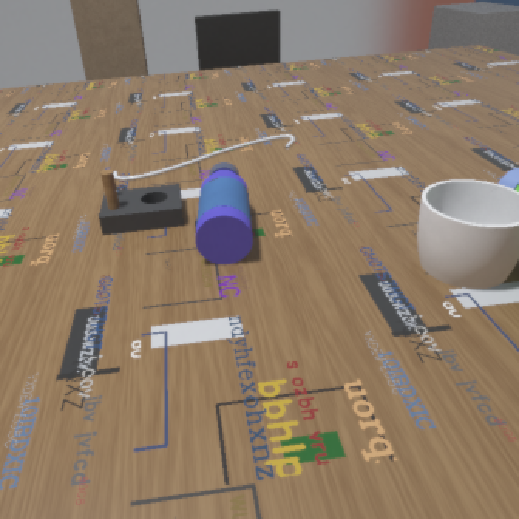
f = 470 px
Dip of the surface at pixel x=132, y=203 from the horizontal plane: 0°
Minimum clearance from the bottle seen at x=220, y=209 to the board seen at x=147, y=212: 1.5 cm
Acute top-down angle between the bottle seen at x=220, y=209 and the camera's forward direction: 3°
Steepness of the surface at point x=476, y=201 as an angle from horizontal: 88°
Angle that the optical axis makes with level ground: 34°
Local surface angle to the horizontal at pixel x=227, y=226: 90°
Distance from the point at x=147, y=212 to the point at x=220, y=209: 8.4 cm
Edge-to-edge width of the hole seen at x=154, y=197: 2.5 cm
